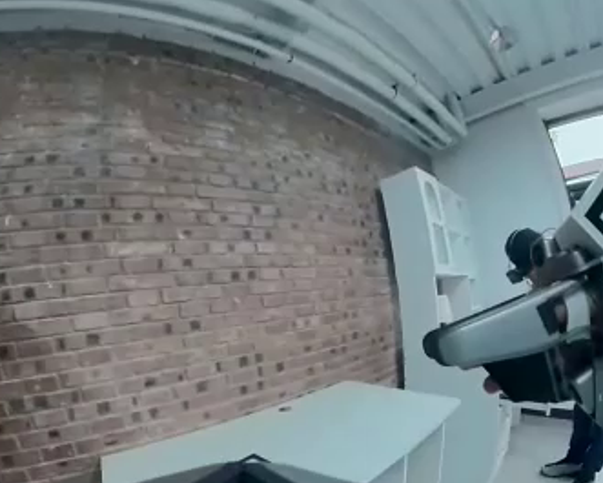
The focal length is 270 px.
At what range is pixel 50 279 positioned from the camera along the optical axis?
62.0 centimetres

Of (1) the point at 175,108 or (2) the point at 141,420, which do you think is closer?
(2) the point at 141,420

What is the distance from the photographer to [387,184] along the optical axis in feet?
5.959

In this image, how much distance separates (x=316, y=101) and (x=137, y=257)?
57.87 inches

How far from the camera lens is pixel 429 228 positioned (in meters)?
1.598

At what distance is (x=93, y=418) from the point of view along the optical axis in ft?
1.847

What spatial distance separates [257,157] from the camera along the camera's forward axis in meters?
1.310

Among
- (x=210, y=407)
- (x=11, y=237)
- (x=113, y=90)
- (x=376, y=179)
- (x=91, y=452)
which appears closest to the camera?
(x=91, y=452)

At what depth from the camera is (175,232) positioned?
0.948 meters

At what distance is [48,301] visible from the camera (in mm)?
596

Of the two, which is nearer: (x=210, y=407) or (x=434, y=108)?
(x=210, y=407)

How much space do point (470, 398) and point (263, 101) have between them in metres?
1.910

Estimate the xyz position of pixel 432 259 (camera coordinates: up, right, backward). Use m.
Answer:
(-0.075, 0.741, -1.562)

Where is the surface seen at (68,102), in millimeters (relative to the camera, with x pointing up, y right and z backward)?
(595, -813, -810)

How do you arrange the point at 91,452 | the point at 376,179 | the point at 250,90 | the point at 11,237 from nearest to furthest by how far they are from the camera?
1. the point at 91,452
2. the point at 11,237
3. the point at 250,90
4. the point at 376,179

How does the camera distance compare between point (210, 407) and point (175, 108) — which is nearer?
point (210, 407)

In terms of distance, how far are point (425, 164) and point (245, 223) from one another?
2.208 metres

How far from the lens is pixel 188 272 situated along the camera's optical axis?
3.065 feet

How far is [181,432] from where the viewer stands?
726mm

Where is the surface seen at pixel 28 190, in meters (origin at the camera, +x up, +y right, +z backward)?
(0.238, -0.847, -0.645)

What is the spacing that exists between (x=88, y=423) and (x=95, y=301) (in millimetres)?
405

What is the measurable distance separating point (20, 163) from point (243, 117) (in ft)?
3.163

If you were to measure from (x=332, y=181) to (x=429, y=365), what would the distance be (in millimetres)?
1190
